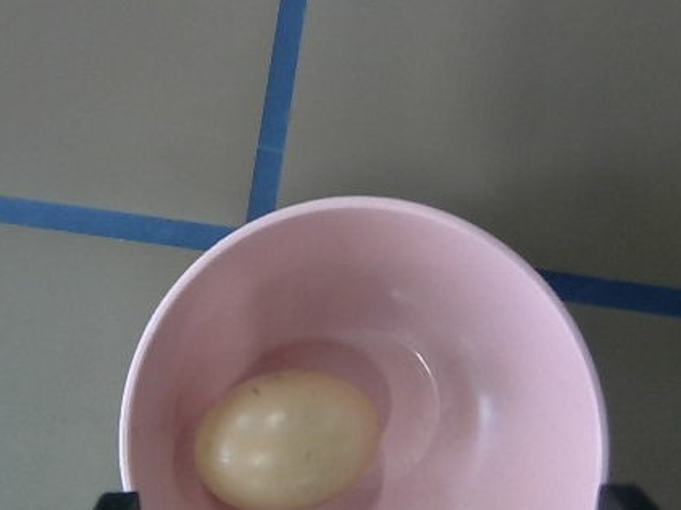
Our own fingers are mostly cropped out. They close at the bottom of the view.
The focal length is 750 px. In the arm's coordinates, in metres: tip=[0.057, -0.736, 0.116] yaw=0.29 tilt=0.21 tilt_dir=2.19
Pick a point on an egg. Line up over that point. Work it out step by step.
Egg: pixel (288, 441)
Where the gripper would land: (360, 441)
Gap right in the picture ≈ -0.023 m
Gap up in the picture ≈ 0.001 m
Picture right, in the arm's axes = (cos(yaw), sin(yaw)) = (cos(0.29), sin(0.29)) = (0.958, 0.286)
Picture up, in the arm's axes = (-sin(yaw), cos(yaw)) = (-0.286, 0.958)
Move = gap right × picture right + gap up × picture up = -0.023 × (0.958, 0.286) + 0.001 × (-0.286, 0.958) = (-0.022, -0.006) m
Target = tip + move = (0.057, -0.736) + (-0.022, -0.006) = (0.035, -0.742) m
Distance to move = √((-0.022)² + (-0.006)²) = 0.023 m
Lined up already (within 0.02 m)? 0.023 ≥ 0.02, so no
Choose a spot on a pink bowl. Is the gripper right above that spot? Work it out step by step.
Pink bowl: pixel (384, 292)
Where the gripper would land: (360, 441)
Gap right in the picture ≈ 0.009 m
Gap up in the picture ≈ 0.046 m
Picture right, in the arm's axes = (cos(yaw), sin(yaw)) = (cos(0.29), sin(0.29)) = (0.958, 0.286)
Picture up, in the arm's axes = (-sin(yaw), cos(yaw)) = (-0.286, 0.958)
Move = gap right × picture right + gap up × picture up = 0.009 × (0.958, 0.286) + 0.046 × (-0.286, 0.958) = (-0.005, 0.047) m
Target = tip + move = (0.057, -0.736) + (-0.005, 0.047) = (0.052, -0.689) m
Distance to move = √((-0.005)² + 0.047²) = 0.047 m
Lined up (within 0.02 m)? 0.047 ≥ 0.02, so no
